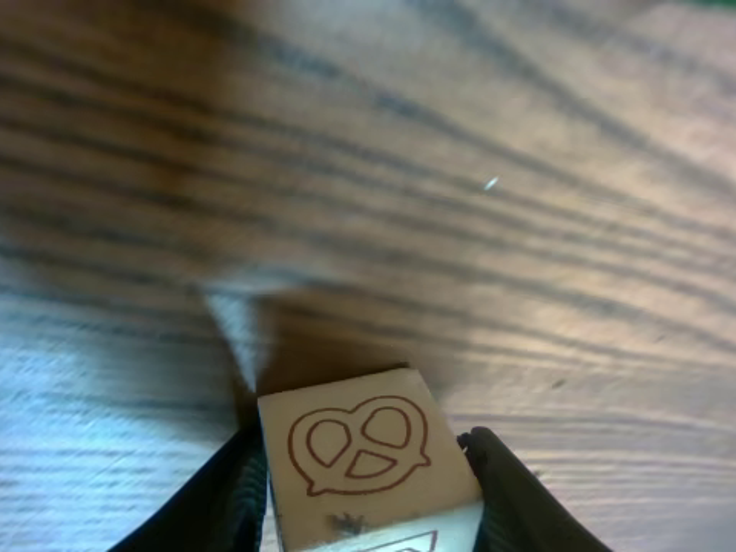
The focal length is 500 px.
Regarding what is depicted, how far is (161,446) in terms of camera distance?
90 mm

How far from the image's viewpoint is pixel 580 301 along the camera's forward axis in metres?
0.105

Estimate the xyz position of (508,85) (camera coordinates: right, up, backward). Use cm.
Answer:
(2.1, 2.8, -7.4)

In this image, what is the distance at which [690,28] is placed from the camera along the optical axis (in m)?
0.078

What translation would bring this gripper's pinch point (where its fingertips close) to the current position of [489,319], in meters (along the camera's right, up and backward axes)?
(0.027, 0.025, -0.004)

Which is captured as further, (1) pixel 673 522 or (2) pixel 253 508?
(1) pixel 673 522

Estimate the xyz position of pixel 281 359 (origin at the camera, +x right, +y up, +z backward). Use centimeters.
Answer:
(-1.5, -1.5, -8.8)

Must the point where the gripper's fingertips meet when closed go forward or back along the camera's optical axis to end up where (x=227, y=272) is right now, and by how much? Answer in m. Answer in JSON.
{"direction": "back", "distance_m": 0.019}

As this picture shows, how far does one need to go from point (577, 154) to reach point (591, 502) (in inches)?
4.95

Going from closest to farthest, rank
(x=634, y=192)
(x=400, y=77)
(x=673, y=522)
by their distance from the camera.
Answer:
(x=400, y=77) < (x=634, y=192) < (x=673, y=522)

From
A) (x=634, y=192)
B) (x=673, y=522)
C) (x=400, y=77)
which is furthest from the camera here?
(x=673, y=522)

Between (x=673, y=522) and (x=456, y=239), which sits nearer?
(x=456, y=239)

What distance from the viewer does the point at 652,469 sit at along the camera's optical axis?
0.161 metres

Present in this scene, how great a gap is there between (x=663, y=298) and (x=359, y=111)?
3.38 inches

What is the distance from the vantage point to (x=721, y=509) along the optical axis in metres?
0.203

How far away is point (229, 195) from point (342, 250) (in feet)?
0.066

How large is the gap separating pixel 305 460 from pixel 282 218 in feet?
0.129

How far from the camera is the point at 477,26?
2.66 inches

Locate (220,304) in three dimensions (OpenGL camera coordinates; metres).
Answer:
(-0.023, -0.004, -0.078)

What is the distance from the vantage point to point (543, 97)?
0.076m

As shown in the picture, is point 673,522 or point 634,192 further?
point 673,522

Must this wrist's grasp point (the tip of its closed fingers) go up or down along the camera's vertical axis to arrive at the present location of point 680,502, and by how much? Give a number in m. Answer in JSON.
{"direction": "down", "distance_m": 0.050}

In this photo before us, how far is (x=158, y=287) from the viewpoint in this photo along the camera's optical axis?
7.3 centimetres

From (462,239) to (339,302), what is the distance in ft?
0.078

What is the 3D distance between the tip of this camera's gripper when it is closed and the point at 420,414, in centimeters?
1.7

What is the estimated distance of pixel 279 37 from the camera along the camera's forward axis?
6.1 cm
